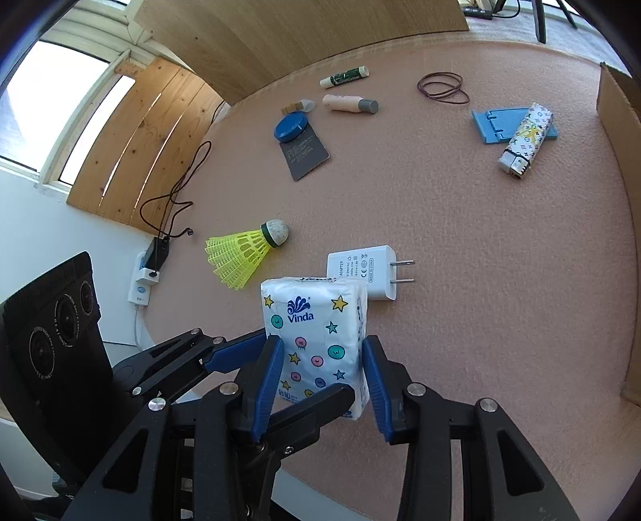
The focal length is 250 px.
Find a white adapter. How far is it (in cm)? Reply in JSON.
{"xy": [375, 265], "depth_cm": 16.1}
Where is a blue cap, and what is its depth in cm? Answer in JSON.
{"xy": [295, 122], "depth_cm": 27.2}
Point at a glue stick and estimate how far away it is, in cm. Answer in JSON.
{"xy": [348, 103], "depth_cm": 22.3}
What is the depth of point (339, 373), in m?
0.112
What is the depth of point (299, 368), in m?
0.122
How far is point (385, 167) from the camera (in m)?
0.198
